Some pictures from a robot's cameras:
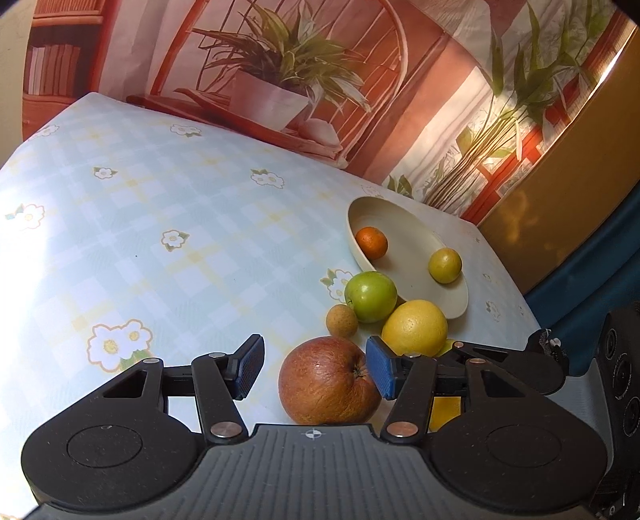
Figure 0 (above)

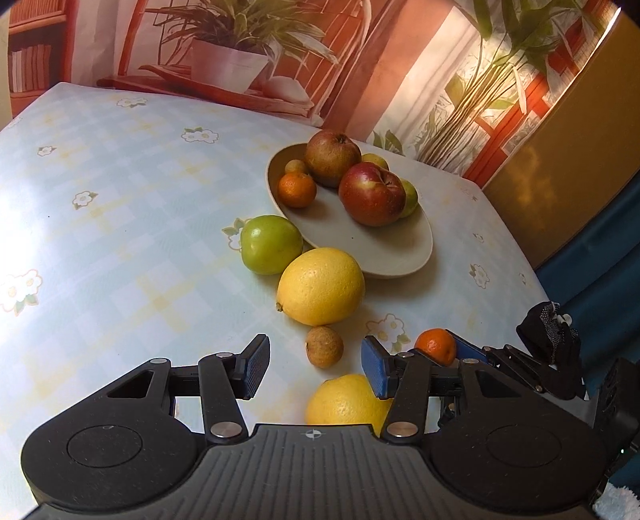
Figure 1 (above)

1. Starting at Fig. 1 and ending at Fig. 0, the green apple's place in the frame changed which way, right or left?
right
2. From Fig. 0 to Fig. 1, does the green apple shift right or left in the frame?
left
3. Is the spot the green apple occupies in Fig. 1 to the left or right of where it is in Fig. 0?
left
